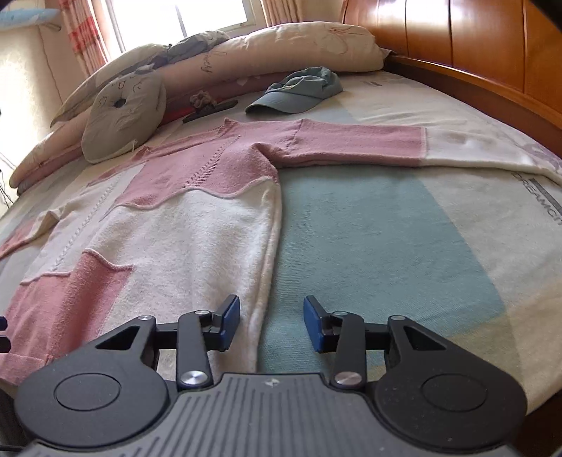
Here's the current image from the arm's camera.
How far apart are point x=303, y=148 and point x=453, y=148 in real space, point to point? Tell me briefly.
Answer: Estimated: 0.193 metres.
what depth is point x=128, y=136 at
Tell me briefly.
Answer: Point x=128, y=136 sits about 0.596 metres away.
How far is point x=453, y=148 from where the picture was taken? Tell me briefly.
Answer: Maybe 0.249 metres.
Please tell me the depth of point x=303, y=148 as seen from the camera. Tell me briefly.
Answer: It's about 0.315 metres away.
